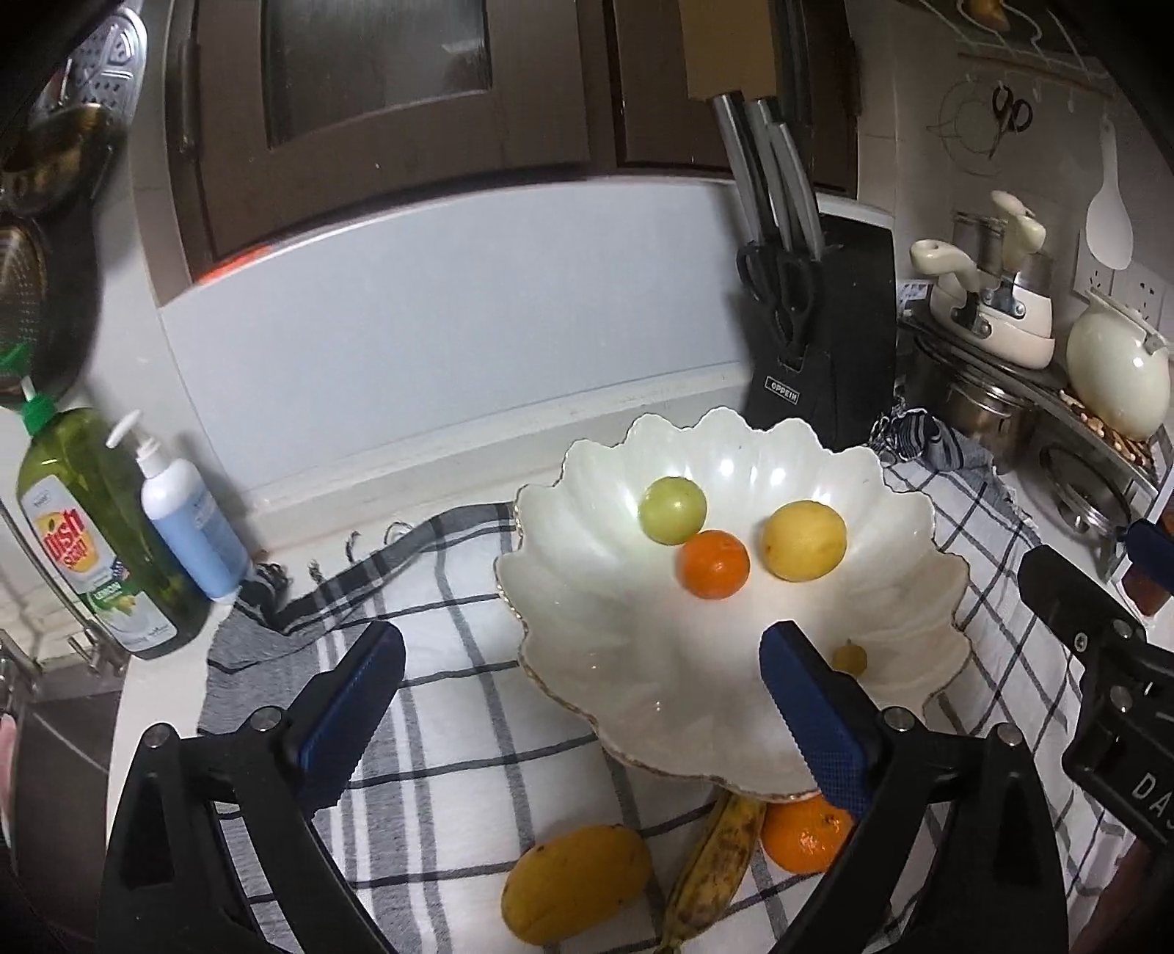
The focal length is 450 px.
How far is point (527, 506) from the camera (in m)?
0.281
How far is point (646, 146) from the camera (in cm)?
33.5
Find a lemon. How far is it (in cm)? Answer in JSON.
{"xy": [803, 541], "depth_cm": 25.6}
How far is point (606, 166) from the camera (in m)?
0.338
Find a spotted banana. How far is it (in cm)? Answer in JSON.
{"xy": [707, 867], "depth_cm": 14.5}
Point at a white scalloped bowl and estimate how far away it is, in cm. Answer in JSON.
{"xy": [588, 470], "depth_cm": 32.3}
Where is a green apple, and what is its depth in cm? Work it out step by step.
Pixel: (672, 508)
Opposite edges: (637, 511), (706, 511)
Apparent size = 706 - 637 = 69 px
Physical size ≈ 4.8 cm
Distance = focal length · physical size / apparent size = 450 · 4.8 / 69 = 31.3 cm
